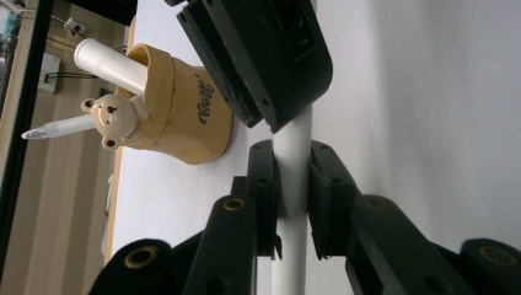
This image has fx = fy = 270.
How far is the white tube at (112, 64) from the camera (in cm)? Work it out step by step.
True span ≈ 2.3 cm
Endpoints: (105, 79), (119, 51)
Span in pixels = √((119 - 105)² + (79 - 51)²) = 31 px
Distance = focal length × true span / span in pixels = 270 × 2.3 / 31 = 20.0 cm
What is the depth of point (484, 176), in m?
0.110
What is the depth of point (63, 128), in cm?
19.7
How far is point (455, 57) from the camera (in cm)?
12.3
